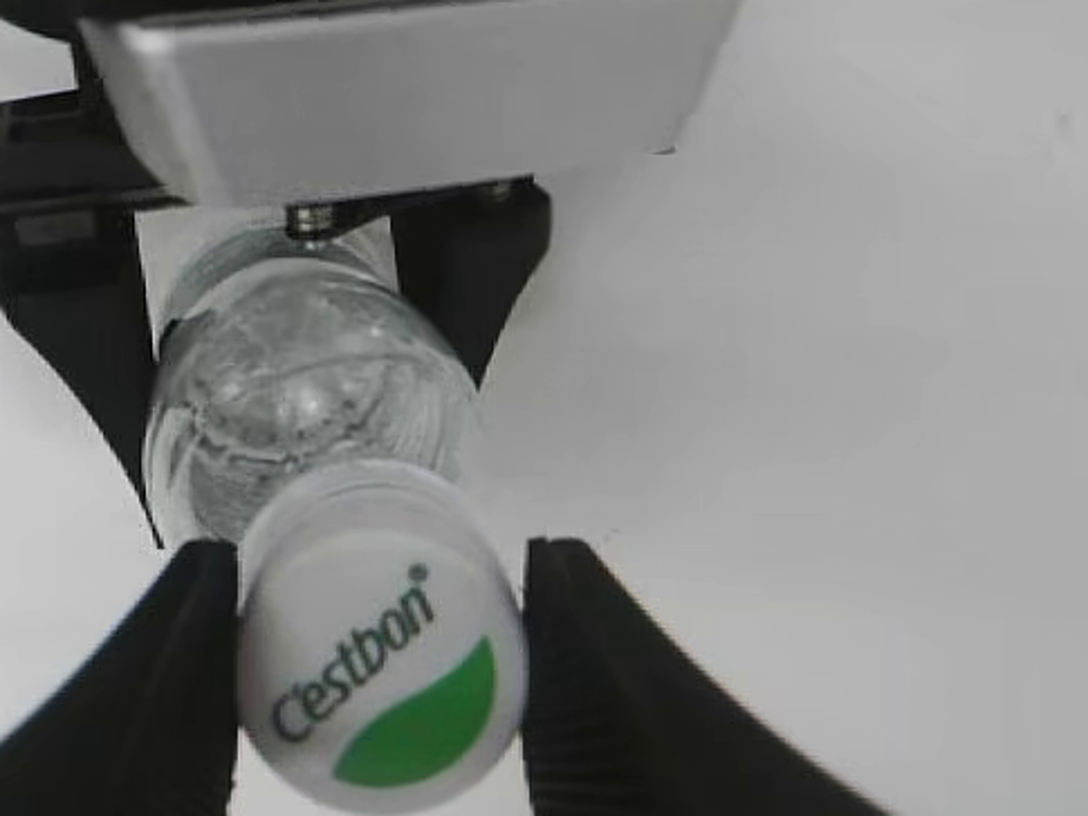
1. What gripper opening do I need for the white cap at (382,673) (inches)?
1.1in
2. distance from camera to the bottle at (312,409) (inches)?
6.5in
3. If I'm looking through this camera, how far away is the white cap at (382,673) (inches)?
4.2in
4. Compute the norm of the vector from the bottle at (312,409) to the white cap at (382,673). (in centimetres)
6.4cm
